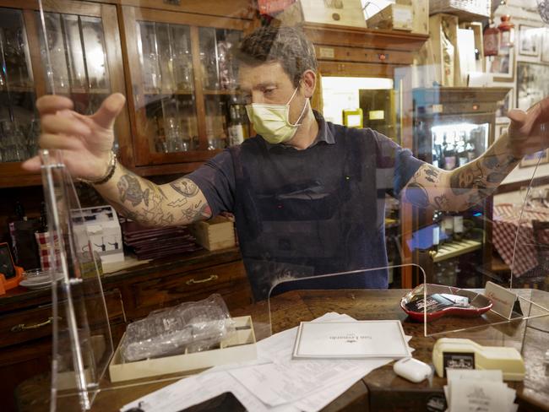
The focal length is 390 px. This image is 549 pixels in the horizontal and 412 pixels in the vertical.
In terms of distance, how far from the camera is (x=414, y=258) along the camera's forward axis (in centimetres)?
145

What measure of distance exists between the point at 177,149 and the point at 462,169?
1.01 meters

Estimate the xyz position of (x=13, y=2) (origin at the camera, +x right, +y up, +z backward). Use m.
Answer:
(-1.06, 0.83, -1.61)

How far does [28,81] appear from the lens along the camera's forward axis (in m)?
1.59

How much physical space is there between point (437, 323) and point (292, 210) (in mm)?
545

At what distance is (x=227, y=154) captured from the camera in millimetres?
1316

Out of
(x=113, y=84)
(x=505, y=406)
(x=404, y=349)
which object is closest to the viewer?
(x=505, y=406)

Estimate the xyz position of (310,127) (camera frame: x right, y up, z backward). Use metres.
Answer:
(0.11, 0.25, -1.25)

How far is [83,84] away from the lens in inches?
40.4

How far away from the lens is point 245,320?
37.9 inches

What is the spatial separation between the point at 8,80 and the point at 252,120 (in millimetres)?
1203

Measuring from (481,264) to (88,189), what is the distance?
123 centimetres

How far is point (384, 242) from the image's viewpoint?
1387mm

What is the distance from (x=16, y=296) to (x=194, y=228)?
2.57 ft

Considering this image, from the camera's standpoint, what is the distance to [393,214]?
1.39 m

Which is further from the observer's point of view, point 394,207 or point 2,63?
point 2,63

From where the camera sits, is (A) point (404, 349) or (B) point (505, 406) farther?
(A) point (404, 349)

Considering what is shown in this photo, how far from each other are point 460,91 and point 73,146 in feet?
4.83

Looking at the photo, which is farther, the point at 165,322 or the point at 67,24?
the point at 67,24

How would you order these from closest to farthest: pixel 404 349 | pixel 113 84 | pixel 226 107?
pixel 404 349 < pixel 113 84 < pixel 226 107

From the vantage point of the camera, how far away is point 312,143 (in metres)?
1.26

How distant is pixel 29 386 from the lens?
0.85 metres

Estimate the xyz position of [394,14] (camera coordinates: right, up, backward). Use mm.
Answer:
(433, 693, -1425)
